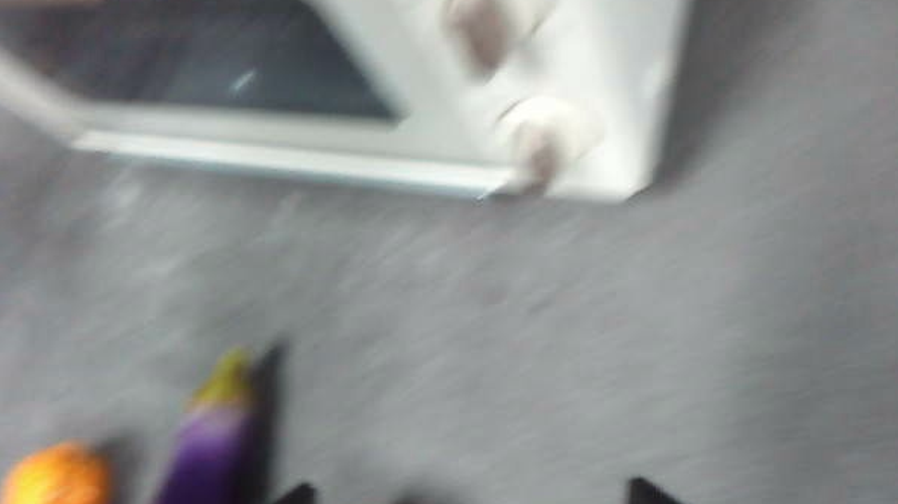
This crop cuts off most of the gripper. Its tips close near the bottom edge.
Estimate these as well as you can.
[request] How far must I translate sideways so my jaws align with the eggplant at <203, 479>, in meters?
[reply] Left 0.132 meters.
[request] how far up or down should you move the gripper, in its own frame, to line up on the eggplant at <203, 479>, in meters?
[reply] Down 0.115 meters.
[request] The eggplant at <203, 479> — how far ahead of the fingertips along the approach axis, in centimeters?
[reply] 18.6 centimeters.
